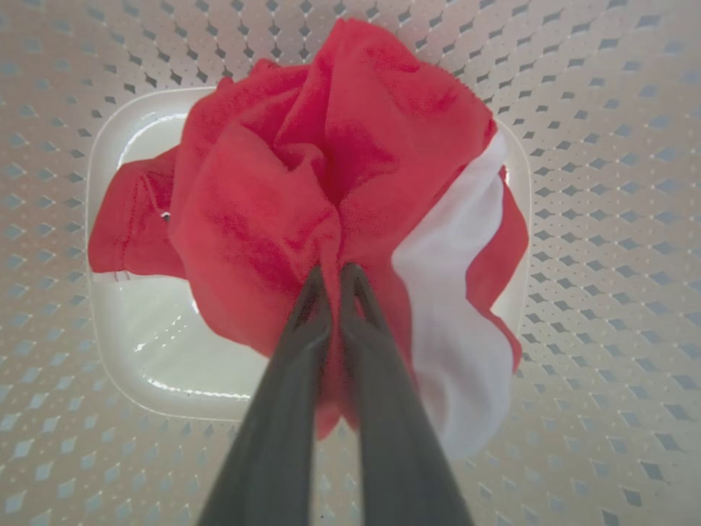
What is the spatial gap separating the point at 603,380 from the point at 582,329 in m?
0.027

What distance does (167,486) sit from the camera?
0.167 m

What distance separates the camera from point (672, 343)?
0.487 ft

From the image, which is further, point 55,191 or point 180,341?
point 180,341

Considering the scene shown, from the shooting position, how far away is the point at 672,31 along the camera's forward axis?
0.359 ft

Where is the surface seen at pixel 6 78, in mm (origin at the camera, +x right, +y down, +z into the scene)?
(-116, -62, 113)

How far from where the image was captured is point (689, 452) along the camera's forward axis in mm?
137

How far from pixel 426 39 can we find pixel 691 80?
95 mm

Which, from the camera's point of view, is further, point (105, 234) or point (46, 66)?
point (105, 234)

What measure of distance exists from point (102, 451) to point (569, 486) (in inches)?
8.59

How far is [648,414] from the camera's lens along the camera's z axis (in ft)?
0.508

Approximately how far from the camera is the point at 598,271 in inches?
7.24

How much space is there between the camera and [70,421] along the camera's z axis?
0.519ft

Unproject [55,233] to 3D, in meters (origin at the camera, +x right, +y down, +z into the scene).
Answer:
(-0.132, -0.013, 0.156)

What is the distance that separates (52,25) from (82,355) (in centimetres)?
14.3

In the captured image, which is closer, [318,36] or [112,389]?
[318,36]

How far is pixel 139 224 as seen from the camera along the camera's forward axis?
0.571ft

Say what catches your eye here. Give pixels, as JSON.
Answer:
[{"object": "jersey", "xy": [318, 183]}]
